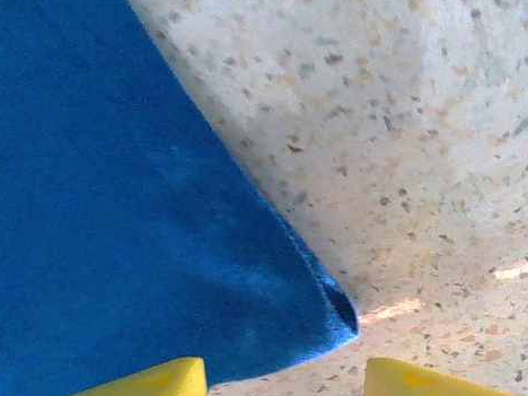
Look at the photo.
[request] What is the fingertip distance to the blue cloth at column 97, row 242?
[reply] ~6.8 cm
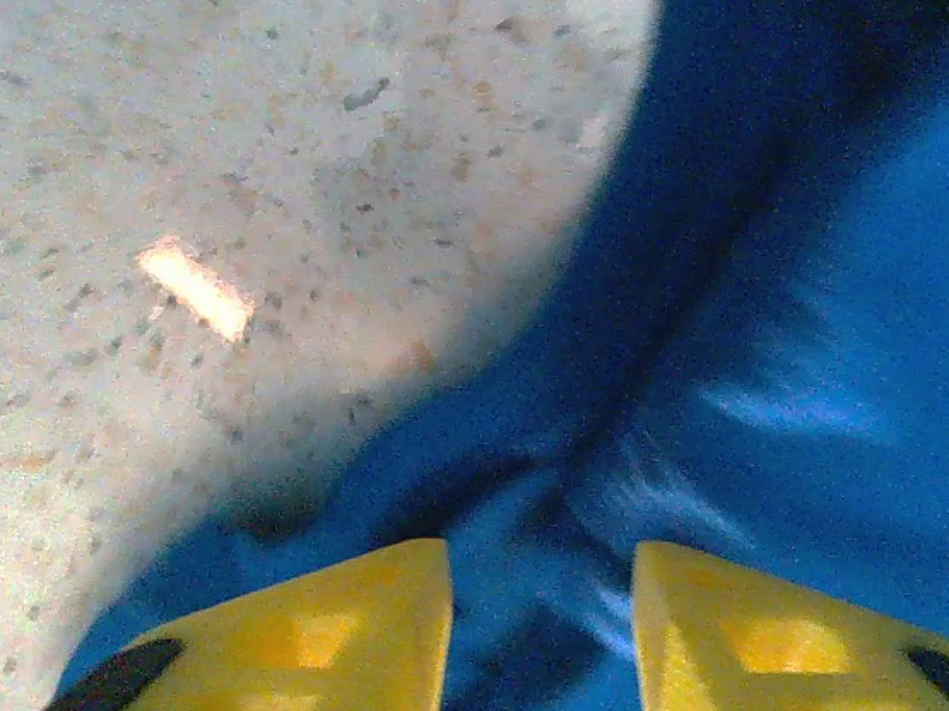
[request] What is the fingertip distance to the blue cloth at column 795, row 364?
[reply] ~5.0 cm
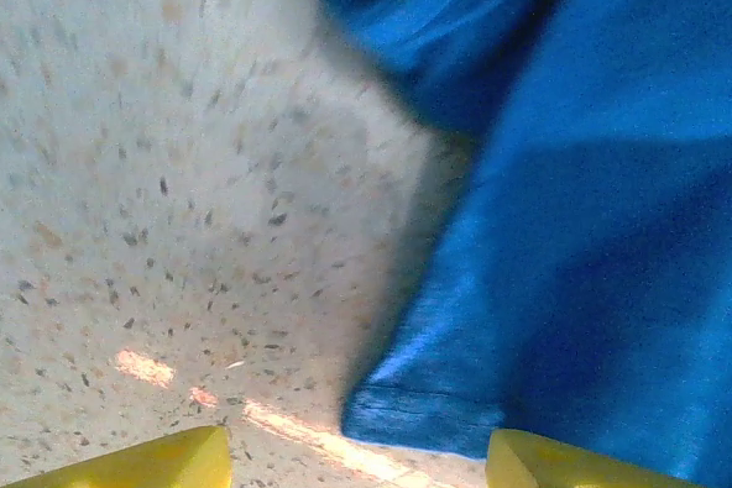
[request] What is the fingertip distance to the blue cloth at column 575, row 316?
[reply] ~6.5 cm
